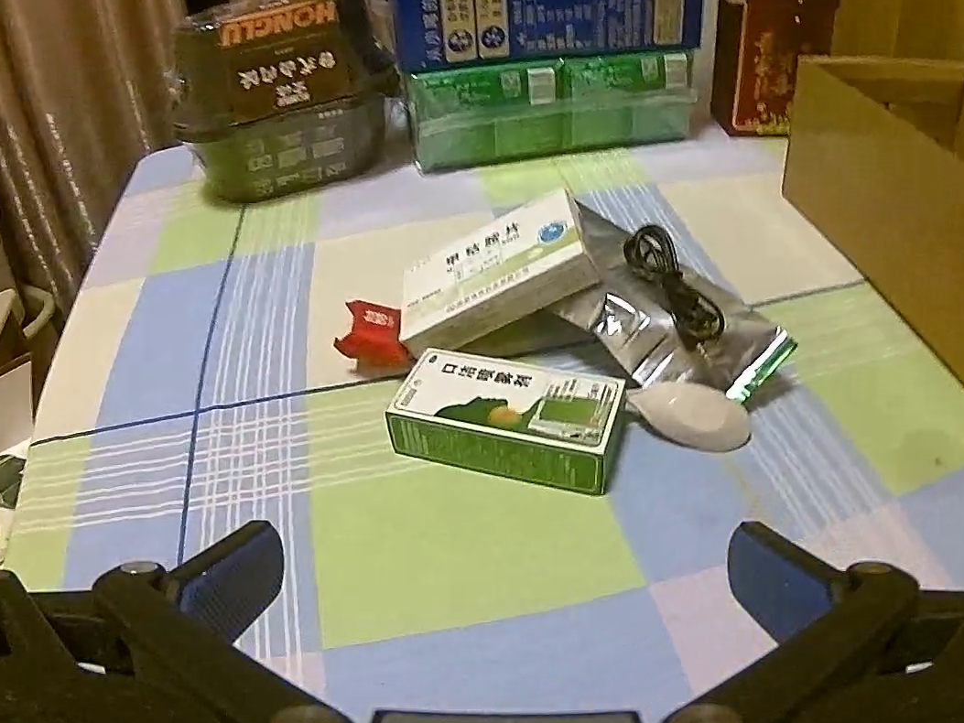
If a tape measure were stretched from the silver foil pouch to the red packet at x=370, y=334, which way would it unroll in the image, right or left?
left
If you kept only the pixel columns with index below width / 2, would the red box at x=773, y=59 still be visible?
no
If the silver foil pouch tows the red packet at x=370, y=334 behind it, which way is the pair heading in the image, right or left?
right
